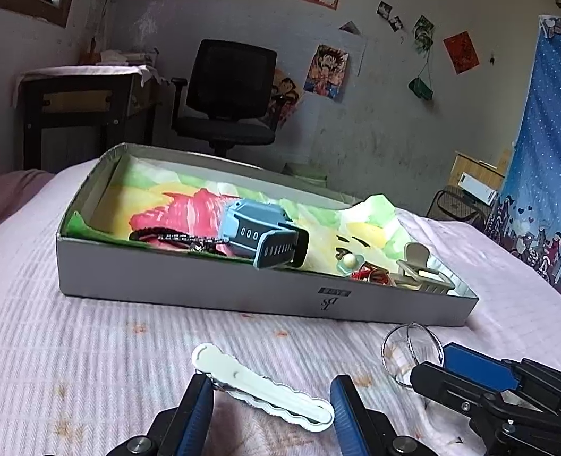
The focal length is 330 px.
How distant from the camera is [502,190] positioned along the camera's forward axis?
130.3 cm

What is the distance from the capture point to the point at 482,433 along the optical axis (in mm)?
106

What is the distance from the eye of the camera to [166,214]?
278 millimetres

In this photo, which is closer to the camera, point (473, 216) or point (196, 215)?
point (196, 215)

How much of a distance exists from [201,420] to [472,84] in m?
3.087

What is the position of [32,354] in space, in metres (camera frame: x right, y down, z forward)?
(-0.111, 0.049, 0.106)

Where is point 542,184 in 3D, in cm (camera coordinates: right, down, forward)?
(108.5, -25.8, 104.6)

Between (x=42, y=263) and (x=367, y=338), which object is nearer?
(x=42, y=263)

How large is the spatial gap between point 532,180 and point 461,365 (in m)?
1.380

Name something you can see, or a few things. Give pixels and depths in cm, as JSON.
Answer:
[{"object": "white hair clip", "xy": [264, 393], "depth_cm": 11.4}]

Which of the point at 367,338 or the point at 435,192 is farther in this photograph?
the point at 435,192

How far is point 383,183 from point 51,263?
101.50 inches

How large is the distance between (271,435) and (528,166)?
1552mm

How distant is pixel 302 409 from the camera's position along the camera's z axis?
10.9 centimetres

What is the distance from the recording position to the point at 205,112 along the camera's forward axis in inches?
70.64

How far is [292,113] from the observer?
2.143 meters

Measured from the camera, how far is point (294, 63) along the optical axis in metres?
1.998

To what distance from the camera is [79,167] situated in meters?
0.440
